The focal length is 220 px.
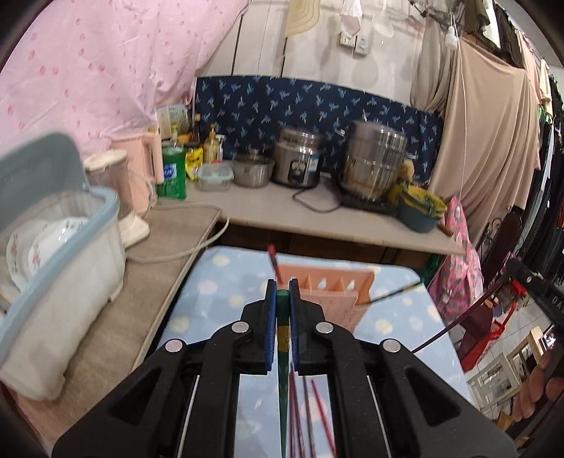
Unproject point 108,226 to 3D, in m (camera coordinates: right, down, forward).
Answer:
(-0.271, -0.004, 0.257)

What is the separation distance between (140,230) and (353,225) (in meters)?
0.696

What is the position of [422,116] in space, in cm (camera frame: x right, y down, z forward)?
(80.0, -64.1, 93.1)

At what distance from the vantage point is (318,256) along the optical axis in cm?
87.3

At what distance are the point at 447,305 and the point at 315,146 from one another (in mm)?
1071

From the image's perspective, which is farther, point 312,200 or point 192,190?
point 312,200

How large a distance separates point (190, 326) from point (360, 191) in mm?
794

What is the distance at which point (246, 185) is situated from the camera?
2.976ft

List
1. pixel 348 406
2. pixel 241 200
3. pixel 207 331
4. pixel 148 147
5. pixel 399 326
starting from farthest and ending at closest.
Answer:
1. pixel 241 200
2. pixel 148 147
3. pixel 399 326
4. pixel 207 331
5. pixel 348 406

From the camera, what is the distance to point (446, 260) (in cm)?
85.4

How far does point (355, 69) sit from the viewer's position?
0.951 metres

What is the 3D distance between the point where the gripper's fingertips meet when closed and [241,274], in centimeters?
42.2

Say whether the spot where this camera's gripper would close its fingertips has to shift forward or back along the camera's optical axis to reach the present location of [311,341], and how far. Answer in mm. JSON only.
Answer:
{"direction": "back", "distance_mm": 58}

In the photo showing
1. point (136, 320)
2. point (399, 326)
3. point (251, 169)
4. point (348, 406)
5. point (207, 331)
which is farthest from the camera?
point (251, 169)

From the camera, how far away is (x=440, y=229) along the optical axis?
2.950ft

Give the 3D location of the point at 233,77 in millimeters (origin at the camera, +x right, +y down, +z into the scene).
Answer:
(-260, -802, 928)

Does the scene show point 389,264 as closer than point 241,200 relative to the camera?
No

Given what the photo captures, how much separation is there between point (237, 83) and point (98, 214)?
1034 millimetres

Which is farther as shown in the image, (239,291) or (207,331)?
(239,291)

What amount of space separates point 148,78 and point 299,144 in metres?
0.703

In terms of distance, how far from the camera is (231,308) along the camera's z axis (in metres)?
0.438

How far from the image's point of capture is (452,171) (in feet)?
3.109

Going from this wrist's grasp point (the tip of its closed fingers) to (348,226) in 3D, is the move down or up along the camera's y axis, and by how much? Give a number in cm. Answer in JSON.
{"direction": "up", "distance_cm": 4.5}

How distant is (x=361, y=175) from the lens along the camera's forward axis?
2.714 ft

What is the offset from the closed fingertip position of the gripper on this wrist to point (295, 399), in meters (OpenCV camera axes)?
(0.021, 0.256, 0.154)

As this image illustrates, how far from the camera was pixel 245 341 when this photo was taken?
0.073m

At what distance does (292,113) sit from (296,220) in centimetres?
64.3
